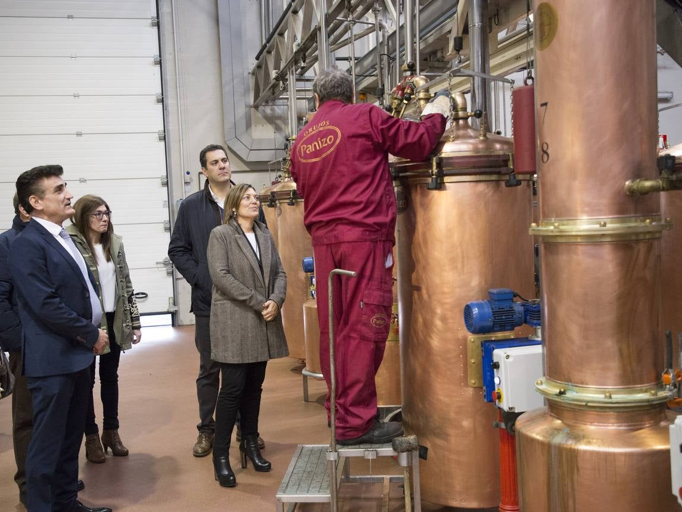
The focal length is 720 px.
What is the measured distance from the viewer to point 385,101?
14.1 ft

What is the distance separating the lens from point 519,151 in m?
2.13

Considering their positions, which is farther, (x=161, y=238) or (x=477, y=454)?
(x=161, y=238)

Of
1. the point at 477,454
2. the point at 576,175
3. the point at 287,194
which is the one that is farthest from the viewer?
the point at 287,194

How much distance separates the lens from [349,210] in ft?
8.88

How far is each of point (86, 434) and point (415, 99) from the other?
2726 millimetres

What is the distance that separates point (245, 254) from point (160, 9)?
716cm

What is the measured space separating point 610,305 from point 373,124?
122 centimetres

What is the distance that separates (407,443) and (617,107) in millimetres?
1441

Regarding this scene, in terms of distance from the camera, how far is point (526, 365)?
2.36 meters

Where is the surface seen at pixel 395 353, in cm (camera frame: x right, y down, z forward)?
(31, 56, 417)

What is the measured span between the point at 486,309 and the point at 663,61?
6260 mm

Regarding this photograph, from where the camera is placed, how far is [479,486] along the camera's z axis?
111 inches

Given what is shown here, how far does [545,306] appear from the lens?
76.5 inches

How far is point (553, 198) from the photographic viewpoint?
1880mm

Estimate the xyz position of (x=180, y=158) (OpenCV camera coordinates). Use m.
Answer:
(-2.18, -1.33, 9.71)

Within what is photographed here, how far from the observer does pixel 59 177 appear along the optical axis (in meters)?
3.07

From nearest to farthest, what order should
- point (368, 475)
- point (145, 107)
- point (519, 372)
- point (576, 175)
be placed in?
point (576, 175)
point (519, 372)
point (368, 475)
point (145, 107)

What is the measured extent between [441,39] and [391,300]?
127 inches

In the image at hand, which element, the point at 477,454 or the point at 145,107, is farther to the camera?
the point at 145,107

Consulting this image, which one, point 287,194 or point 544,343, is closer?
point 544,343

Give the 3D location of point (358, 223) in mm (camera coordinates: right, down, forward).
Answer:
(65, -121, 2701)

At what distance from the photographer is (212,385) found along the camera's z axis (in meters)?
4.12
